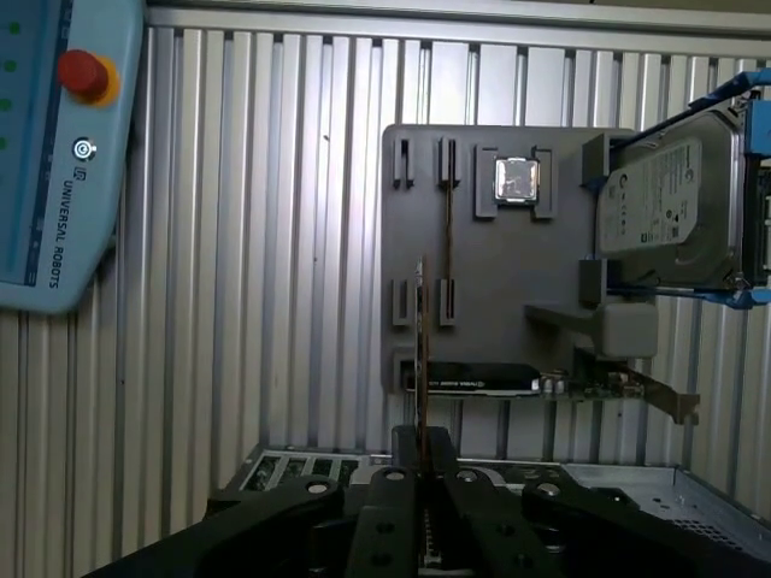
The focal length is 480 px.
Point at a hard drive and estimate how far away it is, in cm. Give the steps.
Position in the image: (681, 195)
Endpoints: (679, 122), (682, 286)
Size in the image = √((682 - 679)² + (286 - 122)²) = 164 px
Actual size ≈ 9.7 cm
Distance = focal length · actual size / size in the image = 480 · 9.7 / 164 = 28.4 cm
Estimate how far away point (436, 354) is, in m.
0.381
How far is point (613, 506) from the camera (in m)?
0.103
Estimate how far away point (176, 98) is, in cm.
37.9
